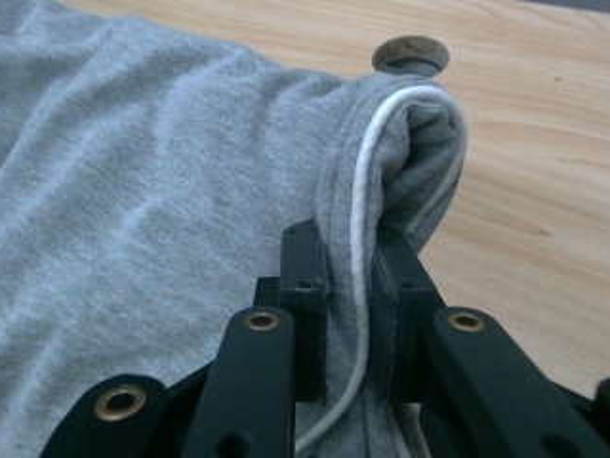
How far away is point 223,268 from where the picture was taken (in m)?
0.101

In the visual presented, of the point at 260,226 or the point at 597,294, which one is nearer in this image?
the point at 260,226

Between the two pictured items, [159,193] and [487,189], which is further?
[487,189]

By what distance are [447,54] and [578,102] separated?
86mm

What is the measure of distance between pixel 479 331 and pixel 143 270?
0.261 feet

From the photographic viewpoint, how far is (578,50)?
25.5cm

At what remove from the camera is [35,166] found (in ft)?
0.439

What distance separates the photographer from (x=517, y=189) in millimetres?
208

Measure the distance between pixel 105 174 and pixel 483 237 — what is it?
0.534 feet

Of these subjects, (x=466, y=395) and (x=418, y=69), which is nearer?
(x=466, y=395)

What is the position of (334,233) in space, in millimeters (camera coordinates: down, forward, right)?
(1, 83, 6)

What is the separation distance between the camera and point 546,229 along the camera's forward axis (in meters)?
0.193

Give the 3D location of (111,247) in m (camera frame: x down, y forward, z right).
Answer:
(0.005, 0.112, -0.053)

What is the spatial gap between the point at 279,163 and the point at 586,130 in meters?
0.198

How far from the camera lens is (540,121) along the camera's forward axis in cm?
22.9

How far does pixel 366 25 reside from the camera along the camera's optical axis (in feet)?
0.994

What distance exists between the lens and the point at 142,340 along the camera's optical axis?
0.099 meters
